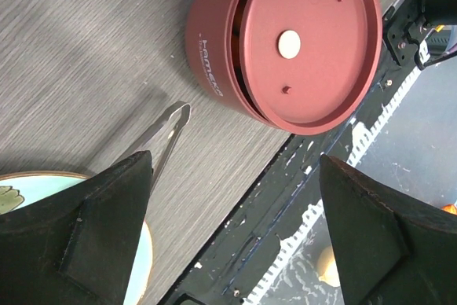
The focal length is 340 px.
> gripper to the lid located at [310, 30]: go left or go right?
The lid located at [310, 30]? right.
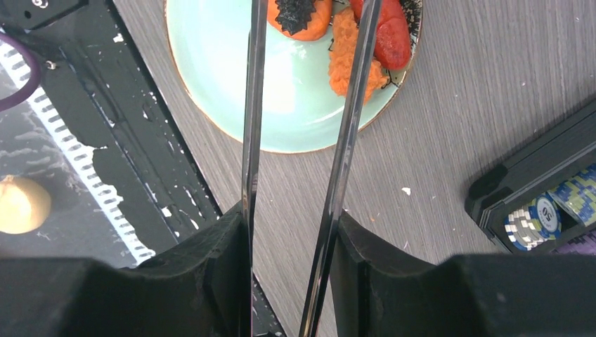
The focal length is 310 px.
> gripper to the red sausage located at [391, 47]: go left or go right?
The red sausage located at [391, 47]? right.
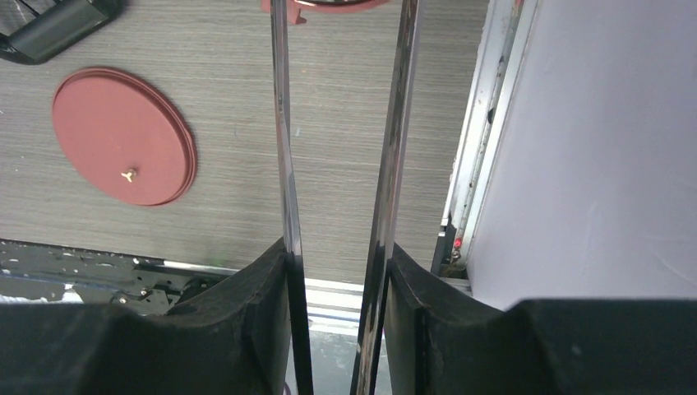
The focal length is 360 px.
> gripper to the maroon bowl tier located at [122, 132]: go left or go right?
The maroon bowl tier located at [122, 132]? left.
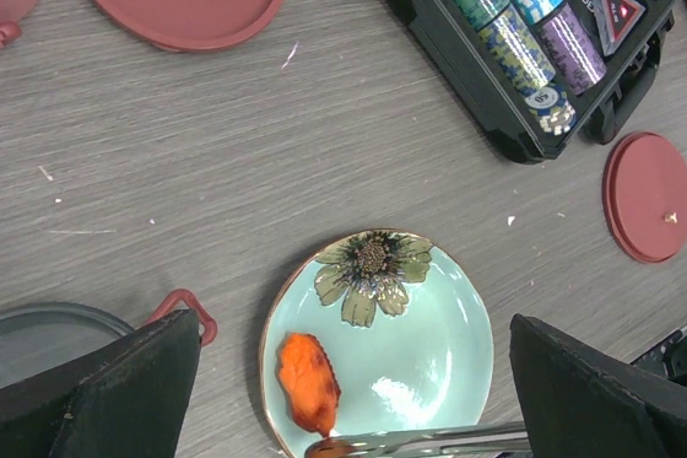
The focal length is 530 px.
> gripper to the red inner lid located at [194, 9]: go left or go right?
The red inner lid located at [194, 9]? left.
